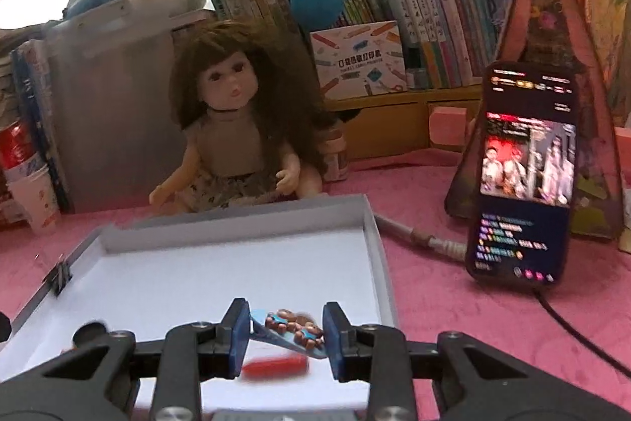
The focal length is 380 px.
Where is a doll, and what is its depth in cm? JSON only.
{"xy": [243, 91], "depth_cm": 39.1}
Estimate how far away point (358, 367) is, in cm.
9.2
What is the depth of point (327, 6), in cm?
42.4
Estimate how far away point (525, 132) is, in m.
0.229
